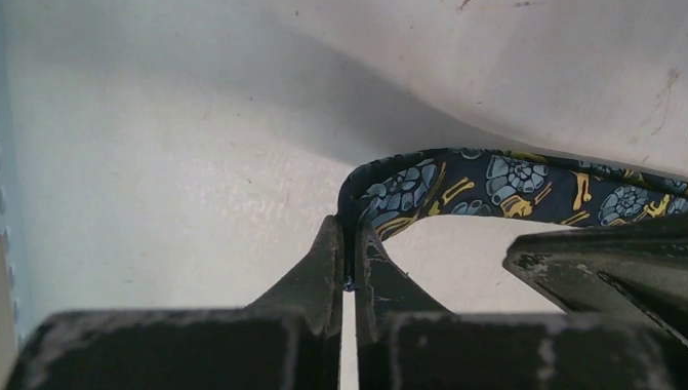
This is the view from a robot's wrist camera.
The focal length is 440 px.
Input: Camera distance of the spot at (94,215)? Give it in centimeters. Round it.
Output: 18
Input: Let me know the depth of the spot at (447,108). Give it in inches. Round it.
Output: 8
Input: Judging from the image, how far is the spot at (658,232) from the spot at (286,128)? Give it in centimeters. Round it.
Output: 15
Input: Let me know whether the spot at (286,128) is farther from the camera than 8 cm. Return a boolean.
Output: True
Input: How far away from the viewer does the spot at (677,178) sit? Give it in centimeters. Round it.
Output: 29
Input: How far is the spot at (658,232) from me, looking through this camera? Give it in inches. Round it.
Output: 6
